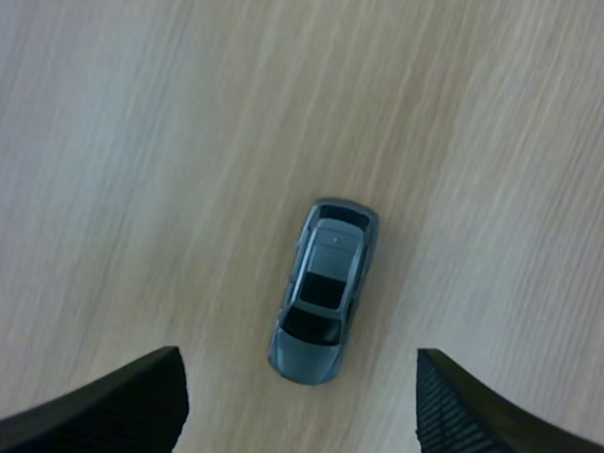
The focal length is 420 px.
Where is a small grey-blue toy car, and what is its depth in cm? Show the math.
Pixel: (324, 290)
Endpoints: (296, 381), (349, 202)
Span in pixels = √((349 - 296)² + (381 - 202)²) = 187 px
True span ≈ 6.7 cm
Distance from the camera = focal length · true span / span in pixels = 420 · 6.7 / 187 = 15.0 cm
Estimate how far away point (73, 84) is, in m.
0.147
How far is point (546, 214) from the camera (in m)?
0.163
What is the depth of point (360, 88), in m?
0.154
